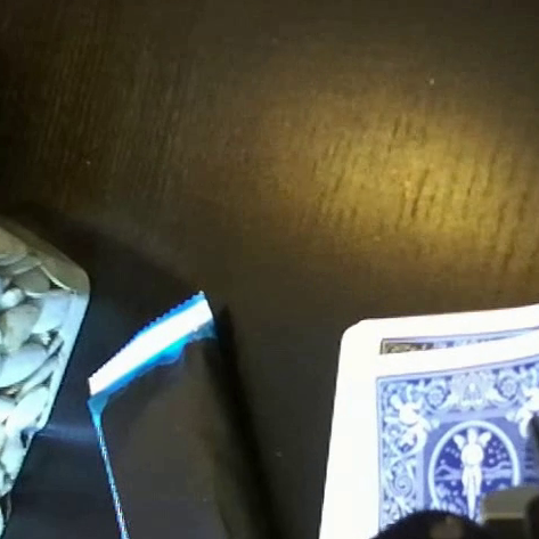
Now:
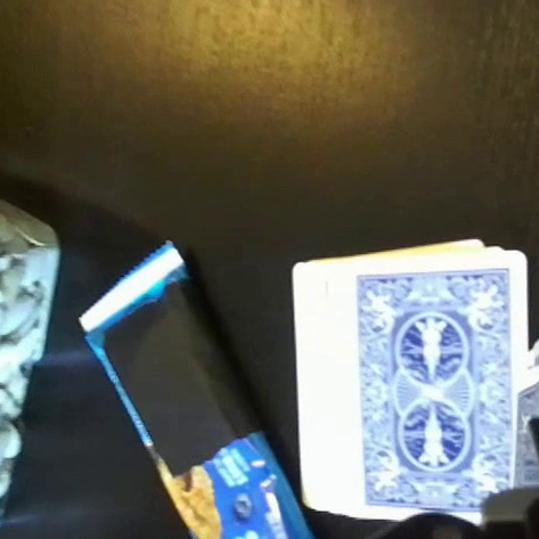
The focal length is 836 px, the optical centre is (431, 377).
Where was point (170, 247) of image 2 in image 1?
[201, 299]
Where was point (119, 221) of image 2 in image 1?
[156, 270]
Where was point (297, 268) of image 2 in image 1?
[347, 334]
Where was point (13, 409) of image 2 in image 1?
[2, 484]
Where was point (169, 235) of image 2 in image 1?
[204, 287]
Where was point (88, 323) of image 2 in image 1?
[95, 384]
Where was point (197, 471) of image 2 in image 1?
out of view
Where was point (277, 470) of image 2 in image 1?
out of view
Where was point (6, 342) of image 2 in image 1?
out of view
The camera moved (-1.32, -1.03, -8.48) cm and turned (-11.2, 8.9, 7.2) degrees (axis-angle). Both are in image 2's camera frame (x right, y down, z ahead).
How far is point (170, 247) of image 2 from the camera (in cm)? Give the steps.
In image 1: (201, 299)
Lens distortion: small
Corrected for the turn = (201, 299) rotated by (11.2, -8.9, -7.2) degrees = (22, 161)
Parallax in x = 22 - 170 = -148 px
Pixels from centre = 22 - 431 = -409 px
Depth = (focal length * move right - pixels from centre * move ahead) / parallax = (836 * (-1.32) - (-409) * (-8.48)) / (-148) = (-1103.52 - 3468.32) / (-148) = -4571.84 / (-148) = 30.9 cm
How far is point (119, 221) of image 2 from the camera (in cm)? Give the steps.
In image 1: (156, 270)
Lens distortion: small
Corrected for the turn = (156, 270) rotated by (11.2, -8.9, -7.2) degrees = (-37, 133)
Parallax in x = -37 - 119 = -156 px
Pixels from centre = -37 - 431 = -468 px
Depth = (focal length * move right - pixels from centre * move ahead) / parallax = (836 * (-1.32) - (-468) * (-8.48)) / (-156) = (-1103.52 - 3968.64) / (-156) = -5072.16 / (-156) = 32.5 cm
